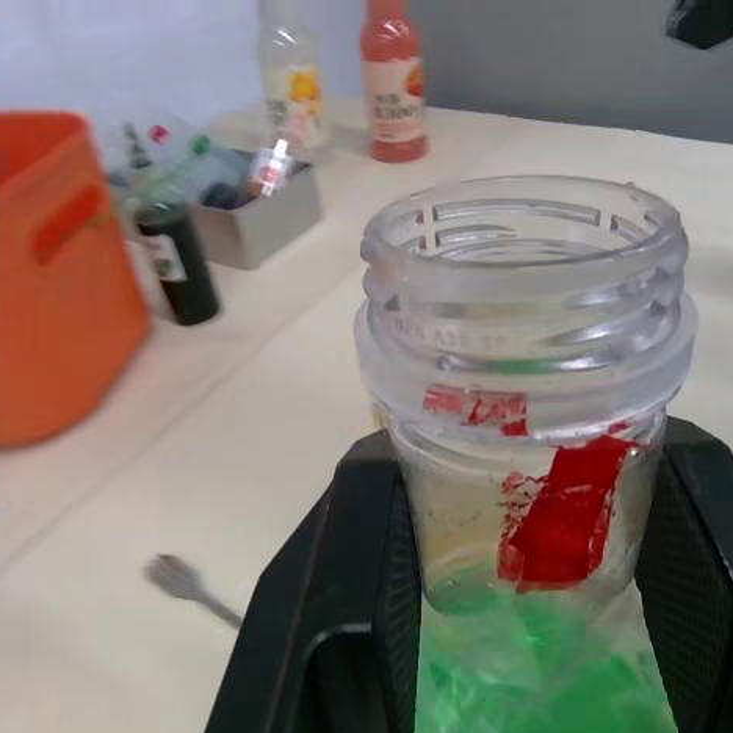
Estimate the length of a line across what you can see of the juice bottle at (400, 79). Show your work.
Actual size: about 6.0 cm
Endpoints: (366, 83), (422, 77)
Size in the image = sqrt((422 - 366)^2 + (83 - 77)^2) = 56 px
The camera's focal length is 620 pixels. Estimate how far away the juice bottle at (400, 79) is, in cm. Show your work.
Depth = focal length * actual size / size in the image = 620 * 6.0 / 56 = 66.4 cm
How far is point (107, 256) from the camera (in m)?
0.391
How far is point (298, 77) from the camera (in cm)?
61.1
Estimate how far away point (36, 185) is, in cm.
32.9
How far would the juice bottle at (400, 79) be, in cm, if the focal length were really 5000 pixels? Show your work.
Depth = focal length * actual size / size in the image = 5000 * 6.0 / 56 = 535.7 cm
